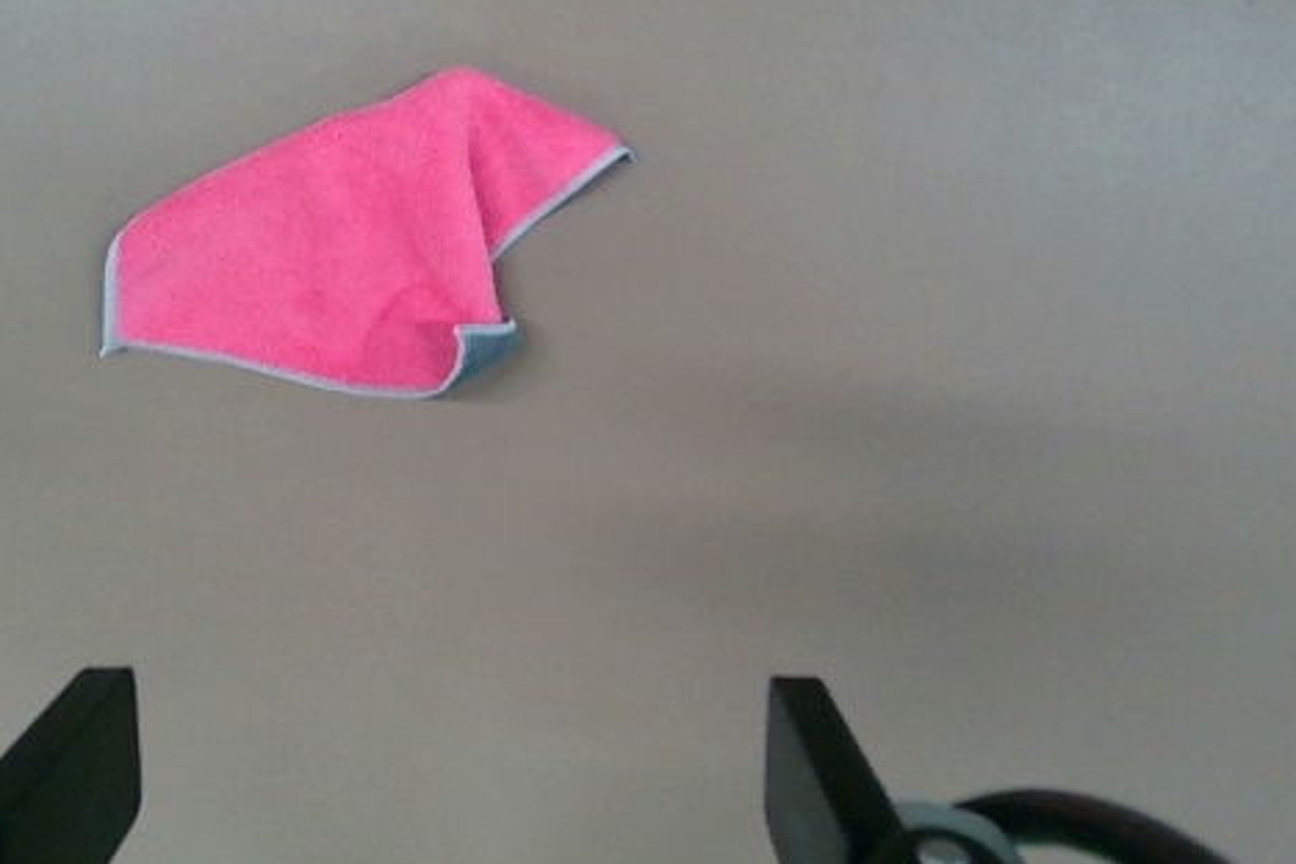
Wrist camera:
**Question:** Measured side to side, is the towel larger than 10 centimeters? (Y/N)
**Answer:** Y

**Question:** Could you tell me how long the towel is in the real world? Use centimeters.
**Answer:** 26.8 centimeters

